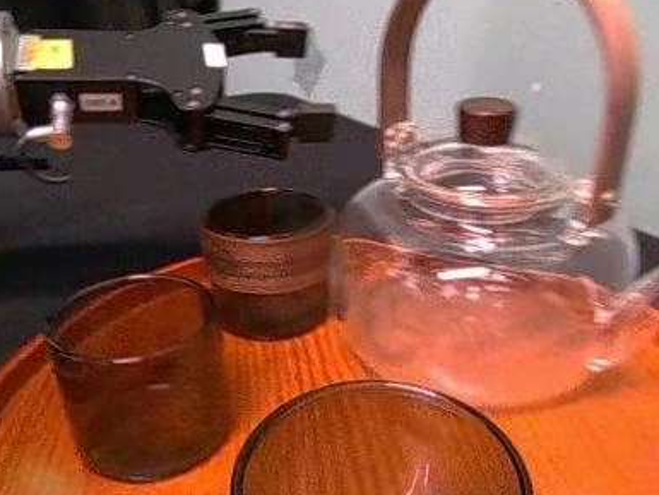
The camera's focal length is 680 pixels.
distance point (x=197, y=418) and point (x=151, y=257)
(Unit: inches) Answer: 8.8in.
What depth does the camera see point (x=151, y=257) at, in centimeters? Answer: 47.1cm.
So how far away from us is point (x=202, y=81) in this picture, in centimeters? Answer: 34.5cm.
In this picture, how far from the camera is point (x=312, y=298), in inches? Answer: 13.8in.
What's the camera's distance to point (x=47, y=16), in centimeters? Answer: 96.4cm.
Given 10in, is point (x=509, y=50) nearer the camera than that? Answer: Nope.
